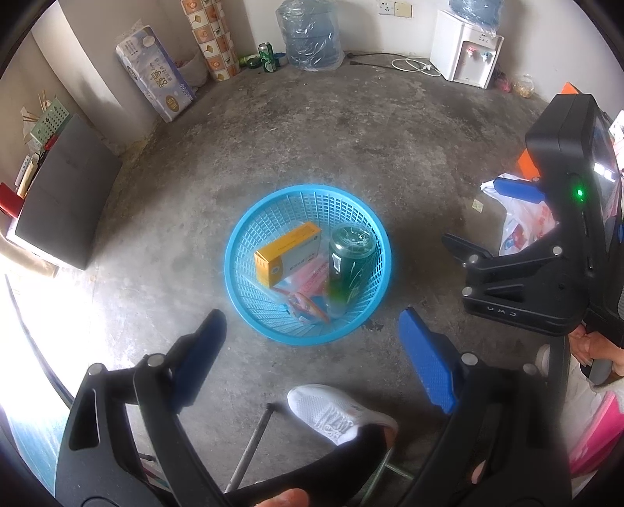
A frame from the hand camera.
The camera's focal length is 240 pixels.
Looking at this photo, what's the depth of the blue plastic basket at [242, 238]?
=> approximately 383 mm
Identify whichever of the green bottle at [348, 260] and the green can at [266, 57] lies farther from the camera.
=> the green can
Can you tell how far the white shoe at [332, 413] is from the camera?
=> approximately 392 mm
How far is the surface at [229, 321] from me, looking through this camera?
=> approximately 532 mm
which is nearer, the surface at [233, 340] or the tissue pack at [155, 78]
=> the surface at [233, 340]
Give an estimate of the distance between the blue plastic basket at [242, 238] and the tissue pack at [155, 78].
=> approximately 970 mm
